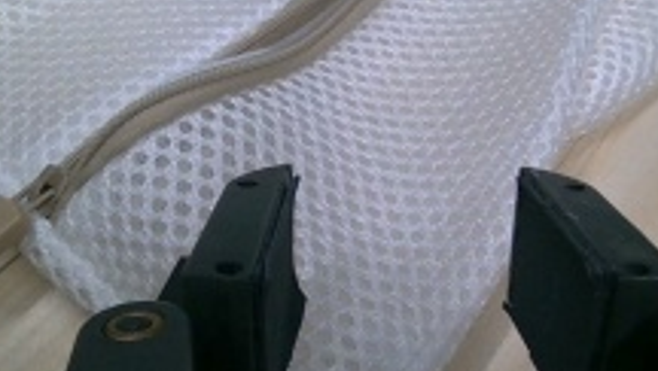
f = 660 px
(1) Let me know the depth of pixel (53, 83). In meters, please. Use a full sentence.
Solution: The camera sees pixel (53, 83) at a depth of 0.145 m.
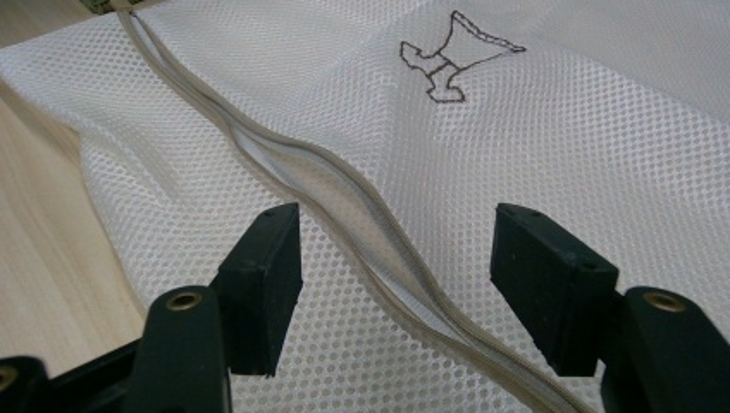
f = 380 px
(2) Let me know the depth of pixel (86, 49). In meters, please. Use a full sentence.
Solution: The camera sees pixel (86, 49) at a depth of 0.216 m.
